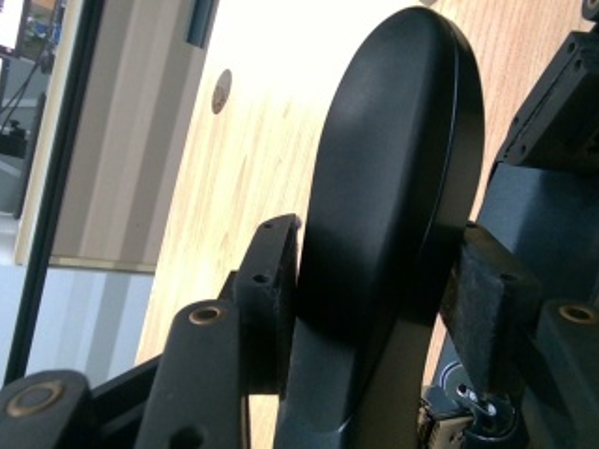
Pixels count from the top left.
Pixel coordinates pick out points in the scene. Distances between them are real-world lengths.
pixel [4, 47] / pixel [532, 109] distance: 194cm
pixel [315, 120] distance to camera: 28cm
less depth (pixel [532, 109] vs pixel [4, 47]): pixel [532, 109]
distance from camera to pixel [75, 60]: 104cm
